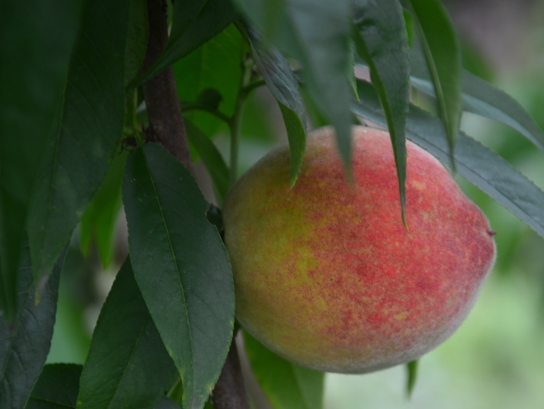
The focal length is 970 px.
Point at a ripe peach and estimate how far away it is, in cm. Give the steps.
Location: (353, 255)
Endpoints: (226, 242), (492, 265)
Size in pixels = sqrt((492 - 226)^2 + (265 - 242)^2) = 267 px
Physical size ≈ 7.2 cm
Distance from the camera = focal length * physical size / size in pixels = 970 * 7.2 / 267 = 26.2 cm
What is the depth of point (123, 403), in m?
0.24
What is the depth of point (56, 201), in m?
0.21
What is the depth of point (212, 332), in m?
0.23
